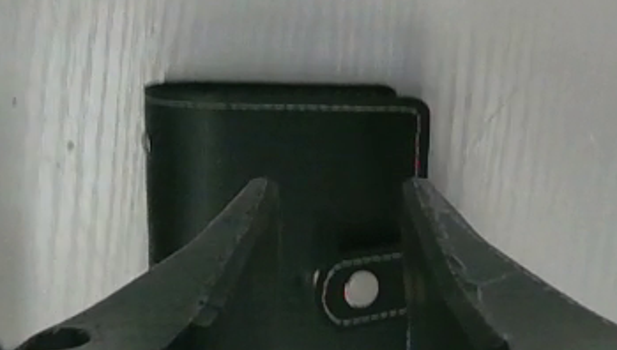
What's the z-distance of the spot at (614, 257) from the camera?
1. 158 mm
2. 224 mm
2
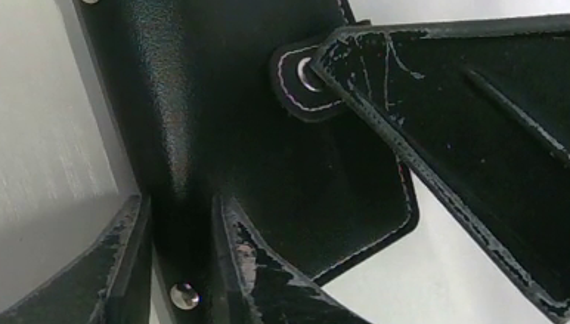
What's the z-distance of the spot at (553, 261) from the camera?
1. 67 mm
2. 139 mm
2
